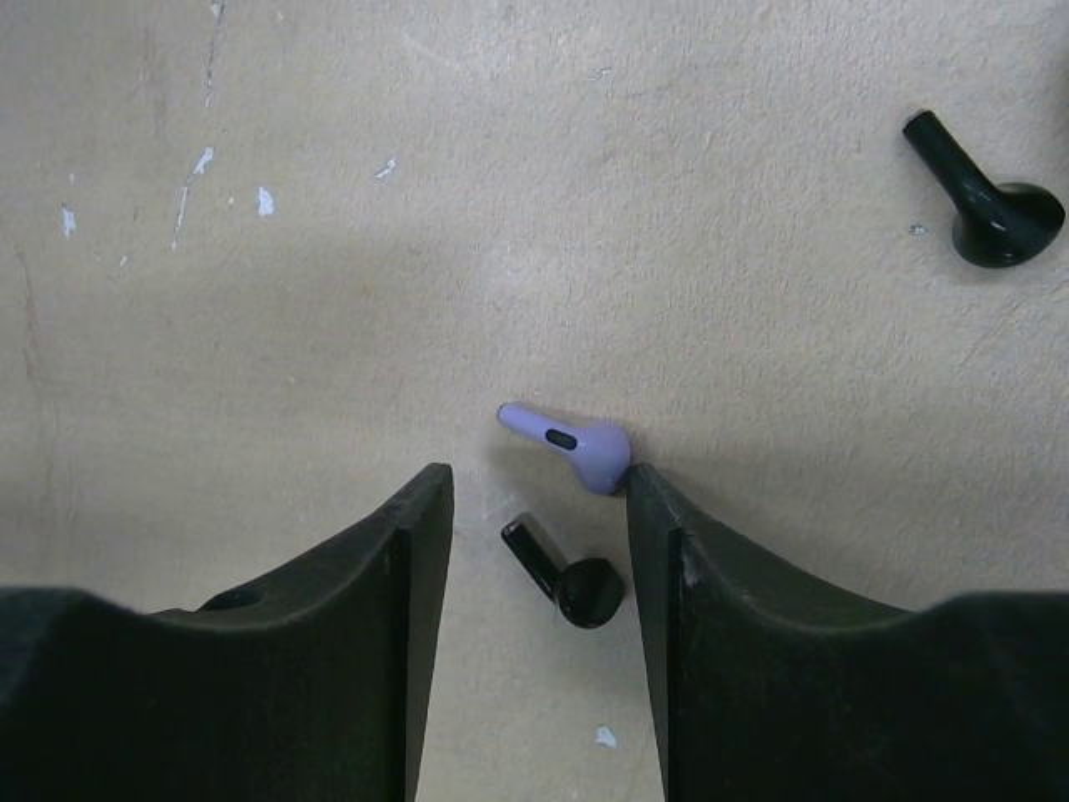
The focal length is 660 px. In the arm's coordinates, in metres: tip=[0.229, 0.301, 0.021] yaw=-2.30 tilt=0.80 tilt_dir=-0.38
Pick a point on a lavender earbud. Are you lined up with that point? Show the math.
Lavender earbud: pixel (595, 450)
Where the gripper would land if lowered straight down: (554, 469)
Error right in the picture ≈ 0.012 m
Error up in the picture ≈ 0.006 m
Picture right, in the arm's axes = (cos(yaw), sin(yaw)) = (cos(-2.30), sin(-2.30)) = (-0.666, -0.746)
Picture up, in the arm's axes = (-sin(yaw), cos(yaw)) = (0.746, -0.666)
Move = error right × picture right + error up × picture up = 0.012 × (-0.666, -0.746) + 0.006 × (0.746, -0.666) = (-0.004, -0.013) m
Goal = tip + move = (0.229, 0.301) + (-0.004, -0.013) = (0.225, 0.288) m
Length of the move = √((-0.004)² + (-0.013)²) = 0.014 m
Lined up (within 0.02 m)? 0.014 < 0.02, so yes
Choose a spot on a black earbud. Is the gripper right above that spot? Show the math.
Black earbud: pixel (1008, 224)
Where the gripper would land if lowered straight down: (554, 469)
Error right in the picture ≈ 0.087 m
Error up in the picture ≈ 0.052 m
Picture right, in the arm's axes = (cos(yaw), sin(yaw)) = (cos(-2.30), sin(-2.30)) = (-0.666, -0.746)
Picture up, in the arm's axes = (-sin(yaw), cos(yaw)) = (0.746, -0.666)
Move = error right × picture right + error up × picture up = 0.087 × (-0.666, -0.746) + 0.052 × (0.746, -0.666) = (-0.019, -0.100) m
Goal = tip + move = (0.229, 0.301) + (-0.019, -0.100) = (0.210, 0.201) m
Length of the move = √((-0.019)² + (-0.100)²) = 0.102 m
Lined up (within 0.02 m)? 0.102 ≥ 0.02, so no
